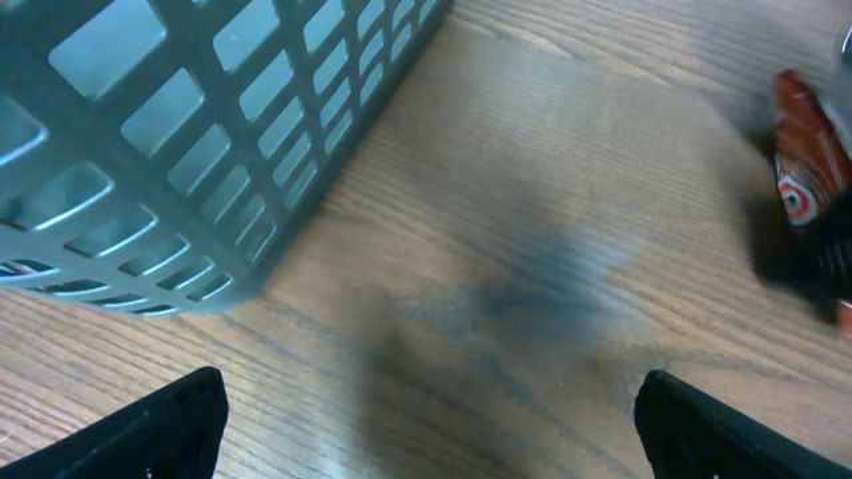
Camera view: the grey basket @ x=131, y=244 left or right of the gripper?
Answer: left
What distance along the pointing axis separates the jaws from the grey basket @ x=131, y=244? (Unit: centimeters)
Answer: 4.3
